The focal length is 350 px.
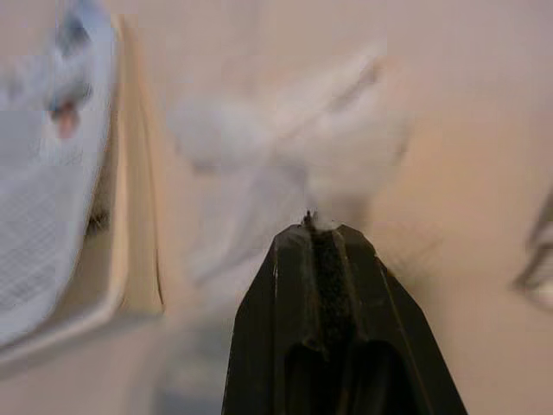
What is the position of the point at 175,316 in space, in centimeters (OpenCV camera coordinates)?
(-3.8, 4.1, 12.7)

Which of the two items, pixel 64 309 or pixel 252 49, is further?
pixel 252 49

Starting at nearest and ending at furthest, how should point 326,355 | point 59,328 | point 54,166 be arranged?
point 326,355
point 59,328
point 54,166

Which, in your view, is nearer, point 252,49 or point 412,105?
point 412,105

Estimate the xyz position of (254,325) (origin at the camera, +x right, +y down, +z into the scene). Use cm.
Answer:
(-0.4, 2.2, 6.4)

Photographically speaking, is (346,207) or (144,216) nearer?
(346,207)

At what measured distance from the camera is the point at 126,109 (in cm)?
17.7

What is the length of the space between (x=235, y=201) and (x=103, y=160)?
0.070 m

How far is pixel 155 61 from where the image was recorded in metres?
0.206

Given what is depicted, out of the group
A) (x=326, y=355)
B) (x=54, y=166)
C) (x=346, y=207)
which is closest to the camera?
(x=326, y=355)

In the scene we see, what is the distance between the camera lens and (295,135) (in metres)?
0.126

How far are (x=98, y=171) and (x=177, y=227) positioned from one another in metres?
0.043

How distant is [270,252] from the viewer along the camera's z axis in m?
0.083

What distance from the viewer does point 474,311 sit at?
95 millimetres

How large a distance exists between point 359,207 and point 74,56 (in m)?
0.208

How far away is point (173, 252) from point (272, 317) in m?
0.084

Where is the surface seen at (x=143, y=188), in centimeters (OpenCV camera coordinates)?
(-6.0, -0.7, 15.5)

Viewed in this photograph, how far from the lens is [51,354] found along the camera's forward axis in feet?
0.455

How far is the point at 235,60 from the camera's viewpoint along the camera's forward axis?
0.588 ft

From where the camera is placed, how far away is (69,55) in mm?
220

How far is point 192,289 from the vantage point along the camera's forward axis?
0.129 metres

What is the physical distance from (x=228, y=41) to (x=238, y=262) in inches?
5.05
